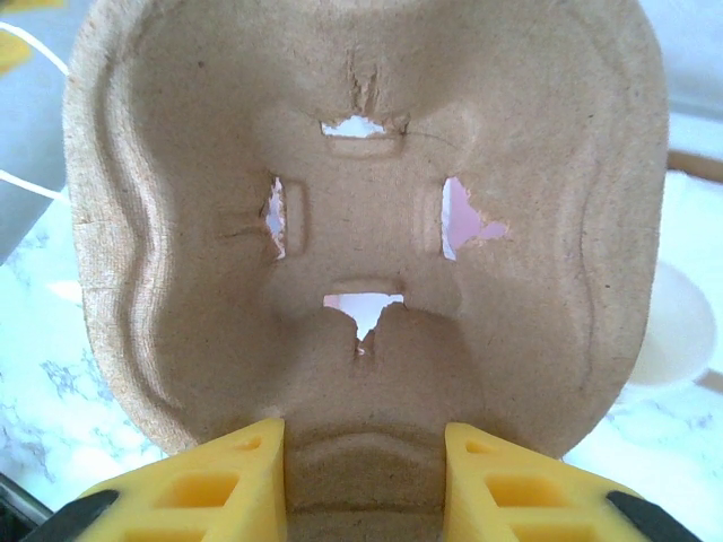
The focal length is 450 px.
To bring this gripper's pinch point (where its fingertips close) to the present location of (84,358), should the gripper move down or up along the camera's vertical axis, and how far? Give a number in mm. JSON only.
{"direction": "down", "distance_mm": 65}

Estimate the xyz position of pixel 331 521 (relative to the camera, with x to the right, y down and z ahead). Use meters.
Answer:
(-0.006, 0.047, 0.084)

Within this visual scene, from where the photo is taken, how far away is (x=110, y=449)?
47.9cm

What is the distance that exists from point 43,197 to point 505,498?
0.78 metres

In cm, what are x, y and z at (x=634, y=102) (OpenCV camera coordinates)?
(4.6, -2.9, 7.5)

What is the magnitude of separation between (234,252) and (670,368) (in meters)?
0.26

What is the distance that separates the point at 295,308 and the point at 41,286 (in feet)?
2.04

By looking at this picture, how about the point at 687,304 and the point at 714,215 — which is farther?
the point at 714,215

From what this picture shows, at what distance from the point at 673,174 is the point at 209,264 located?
1.703ft

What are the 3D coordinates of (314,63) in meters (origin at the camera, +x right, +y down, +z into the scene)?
(-0.009, -0.042, 0.087)

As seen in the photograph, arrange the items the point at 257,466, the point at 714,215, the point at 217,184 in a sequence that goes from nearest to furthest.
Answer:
1. the point at 257,466
2. the point at 217,184
3. the point at 714,215

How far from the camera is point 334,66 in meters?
0.09

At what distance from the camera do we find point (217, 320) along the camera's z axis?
94 millimetres

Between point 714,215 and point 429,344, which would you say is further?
point 714,215

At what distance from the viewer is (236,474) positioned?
7.0 cm

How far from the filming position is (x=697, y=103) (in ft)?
1.74

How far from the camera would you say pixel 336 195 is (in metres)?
0.11

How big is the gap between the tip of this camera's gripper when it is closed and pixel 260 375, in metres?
0.03

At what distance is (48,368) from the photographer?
53.3 centimetres

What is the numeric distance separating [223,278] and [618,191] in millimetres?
78

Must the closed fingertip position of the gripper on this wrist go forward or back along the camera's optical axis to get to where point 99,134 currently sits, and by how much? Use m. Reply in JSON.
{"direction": "back", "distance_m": 0.019}

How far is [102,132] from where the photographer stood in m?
0.07

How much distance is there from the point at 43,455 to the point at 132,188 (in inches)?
22.07

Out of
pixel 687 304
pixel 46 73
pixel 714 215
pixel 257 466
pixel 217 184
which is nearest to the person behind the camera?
pixel 257 466

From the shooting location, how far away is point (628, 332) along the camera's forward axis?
3.18 inches

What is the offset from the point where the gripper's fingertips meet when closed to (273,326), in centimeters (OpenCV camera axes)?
(-2.1, -2.3, 1.3)

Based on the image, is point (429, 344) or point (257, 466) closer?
point (257, 466)
